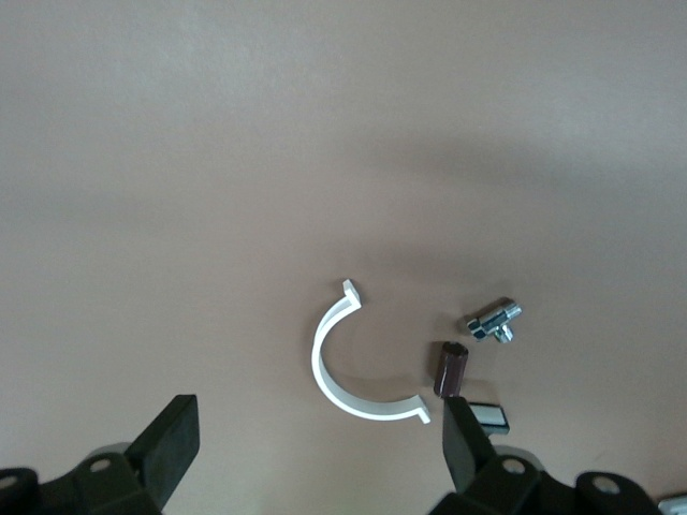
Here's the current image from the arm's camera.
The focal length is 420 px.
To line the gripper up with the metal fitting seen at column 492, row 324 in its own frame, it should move 16.7 centimetres right and 3.0 centimetres down.
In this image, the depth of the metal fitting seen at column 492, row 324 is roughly 44.8 centimetres.
